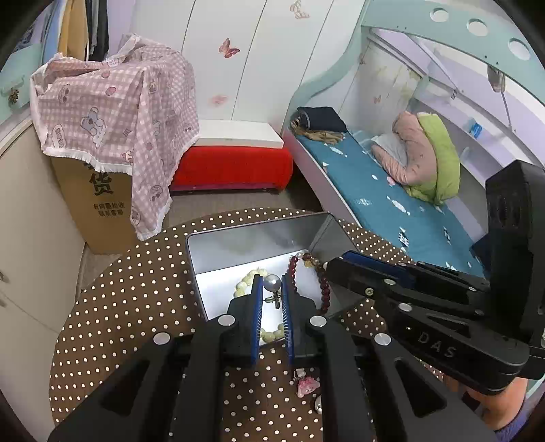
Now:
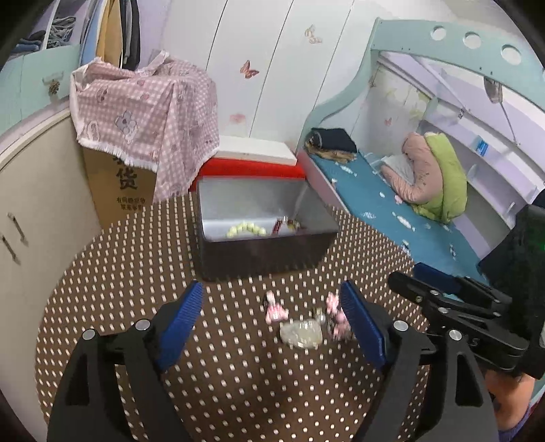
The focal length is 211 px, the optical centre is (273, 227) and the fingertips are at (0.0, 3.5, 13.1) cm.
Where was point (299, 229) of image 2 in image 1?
[319, 266]
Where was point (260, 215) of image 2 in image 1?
[269, 250]
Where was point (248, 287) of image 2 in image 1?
[273, 361]
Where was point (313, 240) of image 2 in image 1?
[348, 302]
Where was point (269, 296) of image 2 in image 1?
[299, 372]
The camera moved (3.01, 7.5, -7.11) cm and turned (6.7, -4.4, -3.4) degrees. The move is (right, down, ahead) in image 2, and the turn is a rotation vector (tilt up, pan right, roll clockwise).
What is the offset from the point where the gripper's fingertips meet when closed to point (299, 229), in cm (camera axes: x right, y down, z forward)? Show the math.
Same point in image 1: (319, 266)
Lens distortion: small
Corrected for the turn = (319, 266) rotated by (-6.7, 4.4, 3.4) degrees = (335, 297)
Parallax in y = 297 - 229 = 68 px
Pixels from centre = 297 - 227 = 70 px
Depth = (focal length · move down - pixels from centre · move ahead) / parallax = (211 · 7.5 - 70 · (-7.11)) / 68 = (1582.5 - (-497.7)) / 68 = 2080.2 / 68 = 30.6 cm
Right of the camera = (x - centre x) · depth / focal length = (299 - 273) · 30.6 / 211 = 3.8 cm
Down from the camera = (y - centre y) · depth / focal length = (229 - 227) · 30.6 / 211 = 0.3 cm
Offset = (right, down, depth) - fingertips = (3.8, 0.3, 30.6) - (0.0, 3.5, 13.1) = (3.8, -3.2, 17.5) cm
Between the fingers? no
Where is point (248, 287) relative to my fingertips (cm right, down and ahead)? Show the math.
Same point in image 1: (273, 361)
Lens distortion: too large to triangulate
Depth by eye ≈ 21.9 cm
Right of the camera ≈ -2.7 cm
Down from the camera ≈ 6.4 cm
Offset = (right, down, depth) - fingertips = (-2.7, 6.4, 21.9) - (0.0, 3.5, 13.1) = (-2.7, 2.9, 8.8) cm
Between the fingers? no
